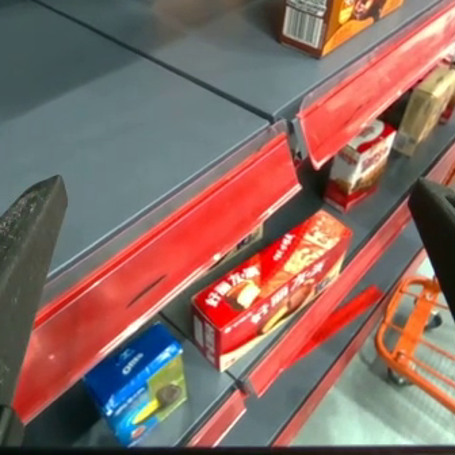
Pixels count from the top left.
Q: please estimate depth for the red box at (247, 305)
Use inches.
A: 21.6
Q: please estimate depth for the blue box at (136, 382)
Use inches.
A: 18.1
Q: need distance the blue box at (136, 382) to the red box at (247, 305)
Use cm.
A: 16.3
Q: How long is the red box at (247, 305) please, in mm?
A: 256
